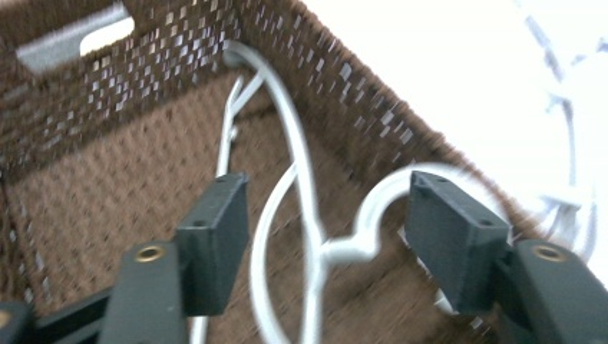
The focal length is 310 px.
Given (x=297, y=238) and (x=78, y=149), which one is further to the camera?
(x=78, y=149)

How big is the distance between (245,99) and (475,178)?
0.700ft

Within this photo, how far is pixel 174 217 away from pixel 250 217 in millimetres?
61

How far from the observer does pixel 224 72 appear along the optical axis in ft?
1.022

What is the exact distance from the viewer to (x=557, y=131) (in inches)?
10.96

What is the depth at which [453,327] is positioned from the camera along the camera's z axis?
0.680ft

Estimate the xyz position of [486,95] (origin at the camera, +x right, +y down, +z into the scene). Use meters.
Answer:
(0.176, -0.074, 0.298)

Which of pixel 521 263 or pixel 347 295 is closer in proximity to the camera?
pixel 521 263

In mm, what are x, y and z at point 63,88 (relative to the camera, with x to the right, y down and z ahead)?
(-192, -67, 246)

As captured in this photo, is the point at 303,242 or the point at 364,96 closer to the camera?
the point at 364,96

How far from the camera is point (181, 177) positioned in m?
0.263

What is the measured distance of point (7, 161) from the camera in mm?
260

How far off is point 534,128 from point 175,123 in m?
0.327

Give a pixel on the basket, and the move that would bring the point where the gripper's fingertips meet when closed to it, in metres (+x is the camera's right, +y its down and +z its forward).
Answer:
(261,171), offset (-0.045, -0.008, 0.150)

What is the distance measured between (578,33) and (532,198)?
21.0 centimetres

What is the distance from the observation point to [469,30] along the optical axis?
0.335 m

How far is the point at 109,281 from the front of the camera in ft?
0.746

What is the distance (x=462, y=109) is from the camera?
292 millimetres
